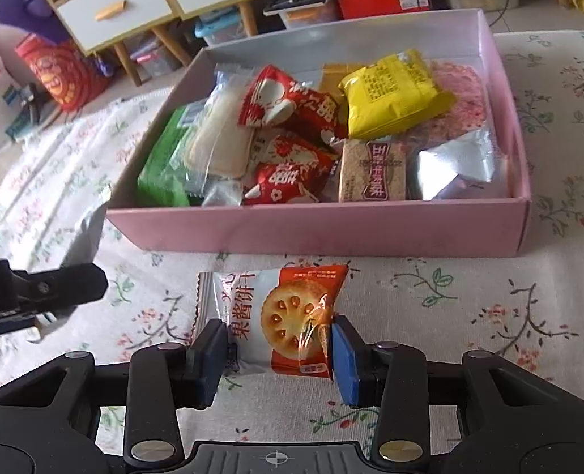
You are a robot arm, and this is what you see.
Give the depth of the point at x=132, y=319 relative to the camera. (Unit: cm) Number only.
25.2

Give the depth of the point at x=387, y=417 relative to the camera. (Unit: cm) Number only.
6.7

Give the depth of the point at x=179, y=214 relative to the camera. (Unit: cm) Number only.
23.6

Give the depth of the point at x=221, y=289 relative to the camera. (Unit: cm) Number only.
13.9

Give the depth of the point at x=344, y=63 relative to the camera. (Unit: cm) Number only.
33.4

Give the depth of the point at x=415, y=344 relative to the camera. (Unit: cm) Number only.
19.0

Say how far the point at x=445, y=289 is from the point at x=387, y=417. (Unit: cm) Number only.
14.6

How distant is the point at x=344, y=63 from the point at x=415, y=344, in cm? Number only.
24.4

